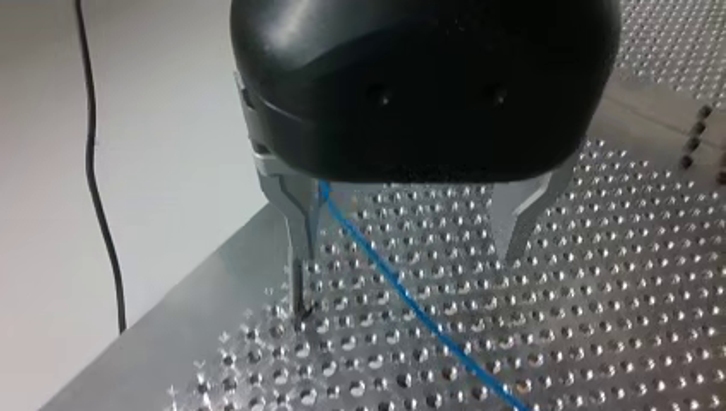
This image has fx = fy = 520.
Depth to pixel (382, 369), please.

approx. 310 mm

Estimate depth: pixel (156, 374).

approx. 296 mm

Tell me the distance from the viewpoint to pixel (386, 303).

approx. 339 mm

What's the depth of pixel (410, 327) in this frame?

approx. 329 mm

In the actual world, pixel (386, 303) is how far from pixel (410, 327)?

approx. 22 mm

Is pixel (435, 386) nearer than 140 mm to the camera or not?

no

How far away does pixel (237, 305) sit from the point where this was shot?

approx. 328 mm

